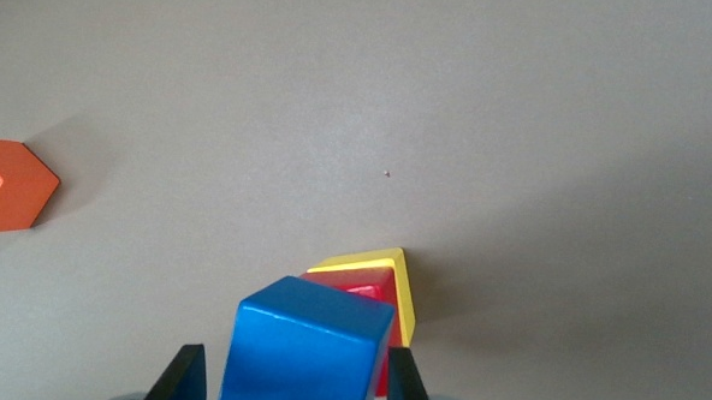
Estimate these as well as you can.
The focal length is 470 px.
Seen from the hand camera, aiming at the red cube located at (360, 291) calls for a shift up.
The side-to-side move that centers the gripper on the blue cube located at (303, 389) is 0.2 centimeters to the right.
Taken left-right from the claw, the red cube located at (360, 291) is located 2.4 centimeters to the right.
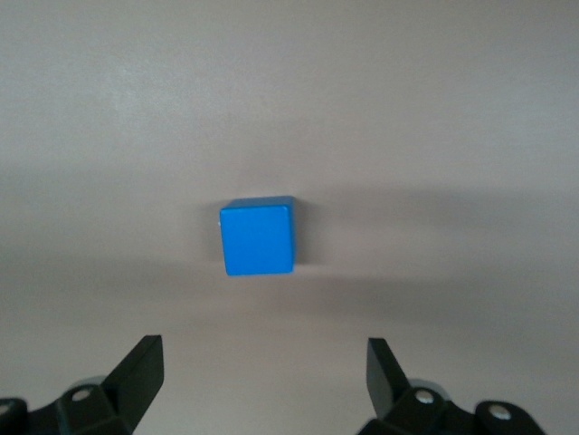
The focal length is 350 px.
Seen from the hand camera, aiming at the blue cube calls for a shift up.
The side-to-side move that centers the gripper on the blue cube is 1.2 centimeters to the left.
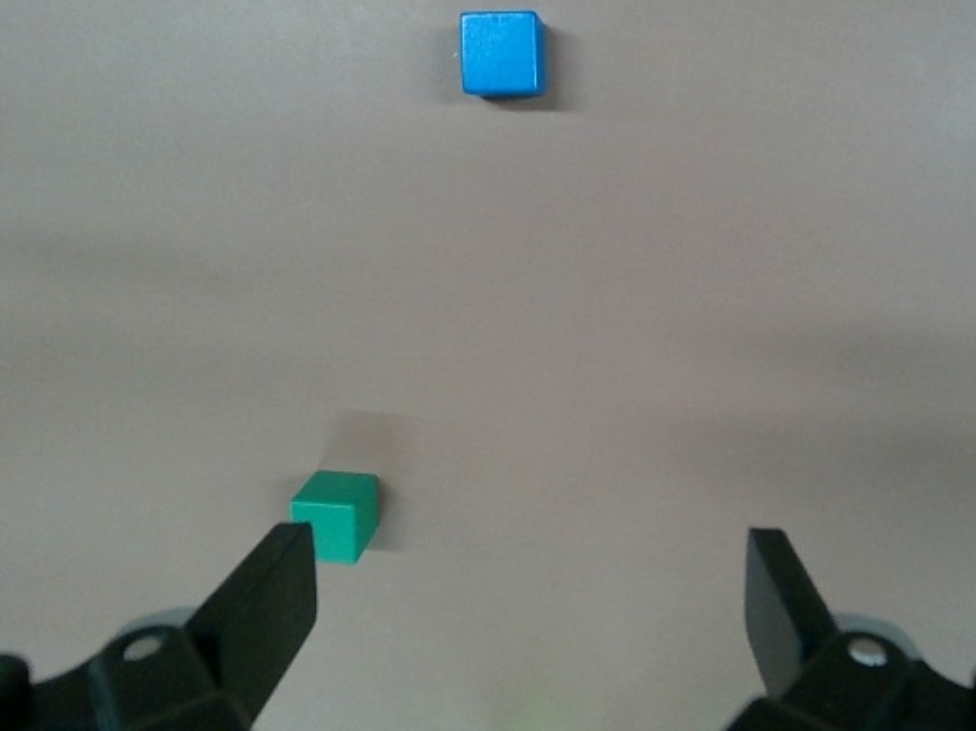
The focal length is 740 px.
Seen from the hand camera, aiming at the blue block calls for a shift up.
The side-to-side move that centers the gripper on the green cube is 17.3 centimeters to the left.
